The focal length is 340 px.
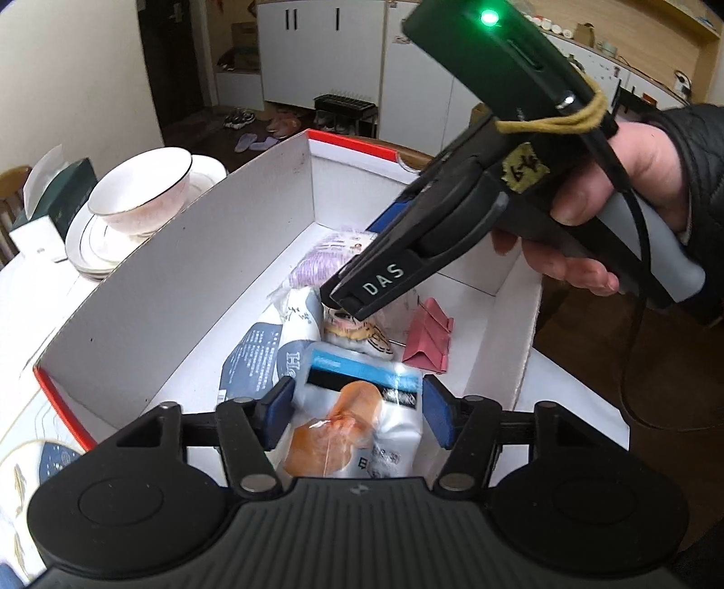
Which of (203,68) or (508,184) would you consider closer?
(508,184)

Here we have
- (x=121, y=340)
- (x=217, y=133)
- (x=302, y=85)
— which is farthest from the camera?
(x=217, y=133)

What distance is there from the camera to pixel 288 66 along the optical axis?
1.855 m

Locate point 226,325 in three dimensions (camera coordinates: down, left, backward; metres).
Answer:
(0.020, 0.111, -0.270)

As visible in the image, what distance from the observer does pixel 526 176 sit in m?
0.099

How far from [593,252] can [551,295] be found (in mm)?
218

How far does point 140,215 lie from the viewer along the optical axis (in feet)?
0.813

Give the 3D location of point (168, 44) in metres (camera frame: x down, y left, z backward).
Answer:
(-2.081, 1.540, -1.813)

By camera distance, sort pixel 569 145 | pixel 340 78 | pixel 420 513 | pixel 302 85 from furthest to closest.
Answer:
pixel 302 85, pixel 340 78, pixel 569 145, pixel 420 513

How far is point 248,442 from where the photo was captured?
0.075 m

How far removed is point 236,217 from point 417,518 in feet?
0.799

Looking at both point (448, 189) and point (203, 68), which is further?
point (203, 68)

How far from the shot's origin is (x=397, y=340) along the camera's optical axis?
10.06 inches

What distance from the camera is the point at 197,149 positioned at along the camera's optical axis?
2.026 m

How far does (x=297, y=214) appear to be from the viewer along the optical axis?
32.0cm

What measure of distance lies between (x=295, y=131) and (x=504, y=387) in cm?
239.6

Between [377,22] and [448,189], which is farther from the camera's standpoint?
[377,22]

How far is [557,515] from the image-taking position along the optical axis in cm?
4.5

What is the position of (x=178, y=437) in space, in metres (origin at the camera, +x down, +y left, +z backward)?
(0.035, 0.047, -0.074)

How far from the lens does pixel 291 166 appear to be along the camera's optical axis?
0.278m

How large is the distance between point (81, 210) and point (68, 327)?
0.854 feet

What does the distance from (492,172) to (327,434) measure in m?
0.118

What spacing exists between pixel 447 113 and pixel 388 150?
1.634 meters
